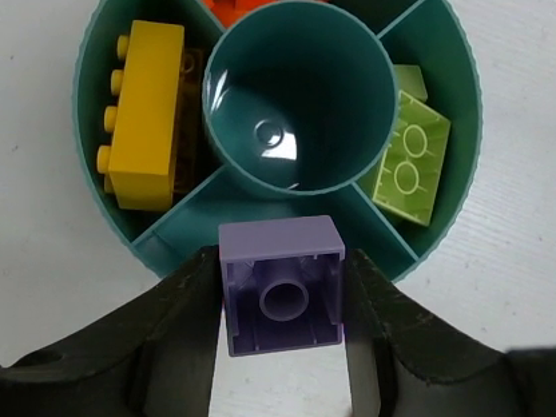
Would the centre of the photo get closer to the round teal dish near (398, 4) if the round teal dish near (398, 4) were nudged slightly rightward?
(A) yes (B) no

(B)

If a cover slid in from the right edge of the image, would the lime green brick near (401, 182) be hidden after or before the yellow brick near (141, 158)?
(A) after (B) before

(B)

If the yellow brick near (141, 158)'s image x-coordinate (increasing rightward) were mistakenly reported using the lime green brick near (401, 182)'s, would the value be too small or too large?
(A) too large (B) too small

(A)

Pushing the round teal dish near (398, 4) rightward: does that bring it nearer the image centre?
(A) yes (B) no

(B)

